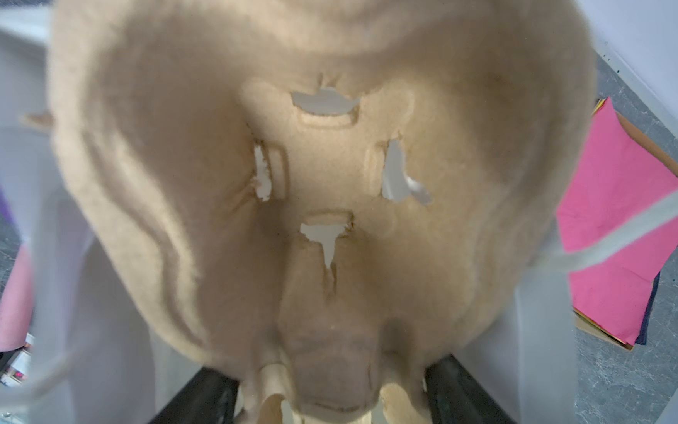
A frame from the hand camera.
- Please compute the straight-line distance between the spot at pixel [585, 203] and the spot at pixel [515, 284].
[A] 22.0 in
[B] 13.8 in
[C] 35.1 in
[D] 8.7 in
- B
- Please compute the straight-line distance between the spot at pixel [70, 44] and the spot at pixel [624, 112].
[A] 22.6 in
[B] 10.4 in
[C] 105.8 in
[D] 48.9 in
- A
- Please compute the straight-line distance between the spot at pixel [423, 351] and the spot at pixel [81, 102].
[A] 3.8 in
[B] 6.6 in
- A
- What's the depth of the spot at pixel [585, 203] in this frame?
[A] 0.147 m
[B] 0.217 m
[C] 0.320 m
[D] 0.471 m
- C
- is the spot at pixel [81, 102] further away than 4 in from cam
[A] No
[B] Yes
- A
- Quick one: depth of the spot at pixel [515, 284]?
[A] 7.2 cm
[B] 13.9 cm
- A
